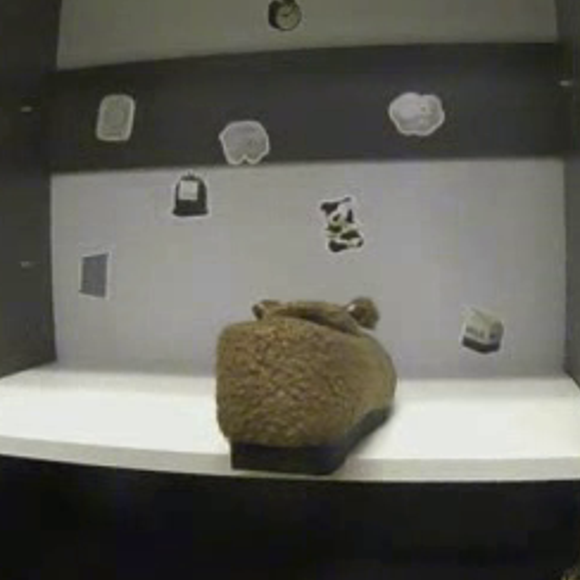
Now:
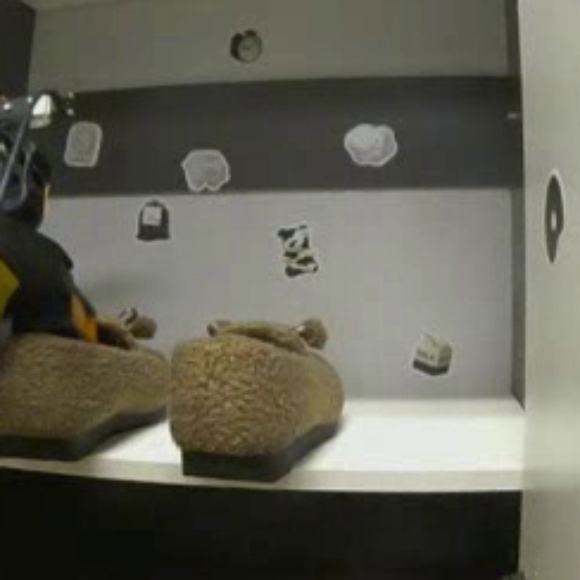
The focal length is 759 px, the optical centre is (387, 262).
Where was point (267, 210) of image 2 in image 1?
[309, 183]
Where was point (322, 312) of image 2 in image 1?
[371, 290]
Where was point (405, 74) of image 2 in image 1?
[451, 41]
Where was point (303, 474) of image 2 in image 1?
[358, 463]
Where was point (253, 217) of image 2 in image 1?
[294, 190]
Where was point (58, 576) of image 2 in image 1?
[95, 568]
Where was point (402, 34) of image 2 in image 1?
out of view
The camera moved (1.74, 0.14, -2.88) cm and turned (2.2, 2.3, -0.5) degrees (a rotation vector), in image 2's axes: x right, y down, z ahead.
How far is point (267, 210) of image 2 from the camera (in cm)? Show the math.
Match in image 1: (309, 183)
Lens distortion: too large to triangulate
Depth by eye ≈ 77.4 cm
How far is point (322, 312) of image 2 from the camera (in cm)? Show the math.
Match in image 1: (371, 290)
Lens distortion: too large to triangulate
Depth by eye ≈ 77.4 cm
